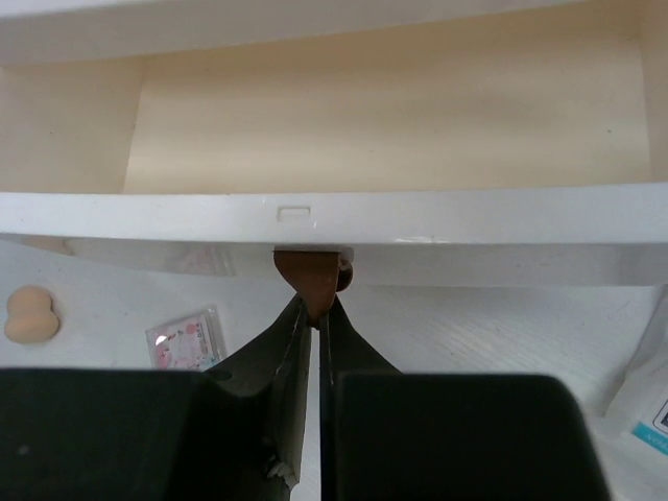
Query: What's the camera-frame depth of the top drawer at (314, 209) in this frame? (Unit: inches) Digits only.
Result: 4.0
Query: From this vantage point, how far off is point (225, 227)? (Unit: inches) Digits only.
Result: 4.2
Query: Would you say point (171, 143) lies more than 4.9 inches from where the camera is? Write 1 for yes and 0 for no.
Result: 1
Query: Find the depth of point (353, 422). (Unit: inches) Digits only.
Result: 1.2
